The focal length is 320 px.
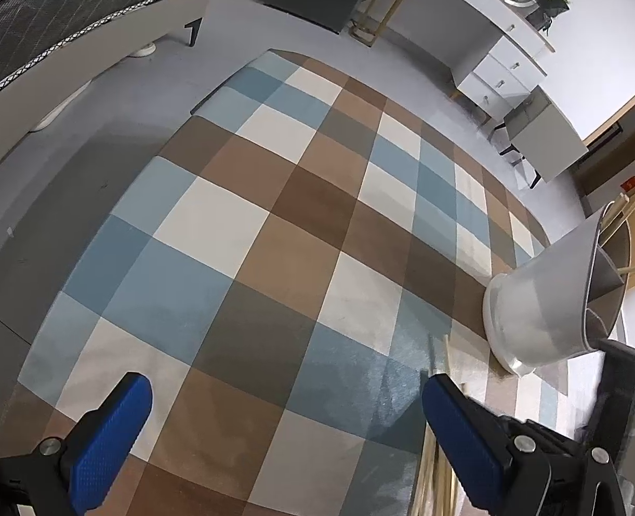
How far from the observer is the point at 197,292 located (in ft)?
0.627

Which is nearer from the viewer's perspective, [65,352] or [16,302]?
[65,352]

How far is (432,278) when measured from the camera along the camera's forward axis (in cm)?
29.0

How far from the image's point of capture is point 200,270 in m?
0.199

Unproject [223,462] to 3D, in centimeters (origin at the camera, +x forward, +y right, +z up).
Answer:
(15.1, -5.2, -11.6)

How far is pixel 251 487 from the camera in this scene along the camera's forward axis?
5.89 inches

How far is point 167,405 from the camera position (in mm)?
153

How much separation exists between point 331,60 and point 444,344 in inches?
52.47

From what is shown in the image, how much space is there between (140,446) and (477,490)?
16.5cm

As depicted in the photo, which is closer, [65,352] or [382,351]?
[65,352]

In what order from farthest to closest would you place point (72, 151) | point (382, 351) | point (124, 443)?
1. point (72, 151)
2. point (382, 351)
3. point (124, 443)

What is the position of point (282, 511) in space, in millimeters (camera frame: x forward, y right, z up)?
(149, -17, -152)

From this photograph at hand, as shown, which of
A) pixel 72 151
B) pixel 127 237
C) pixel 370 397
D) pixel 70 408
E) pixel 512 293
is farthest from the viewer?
pixel 72 151

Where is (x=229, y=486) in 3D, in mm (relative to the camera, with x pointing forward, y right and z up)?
(144, -48, -130)

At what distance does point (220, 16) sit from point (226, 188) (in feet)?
4.503

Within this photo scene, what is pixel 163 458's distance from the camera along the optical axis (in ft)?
0.450

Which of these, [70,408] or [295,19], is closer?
[70,408]

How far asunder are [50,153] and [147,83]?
0.354 m

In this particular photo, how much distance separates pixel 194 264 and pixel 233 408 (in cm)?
9.5

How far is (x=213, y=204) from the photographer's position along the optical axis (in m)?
0.225

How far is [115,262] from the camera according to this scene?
0.175m

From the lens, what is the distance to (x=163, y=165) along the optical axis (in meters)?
0.222

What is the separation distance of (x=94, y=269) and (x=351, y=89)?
0.382 metres
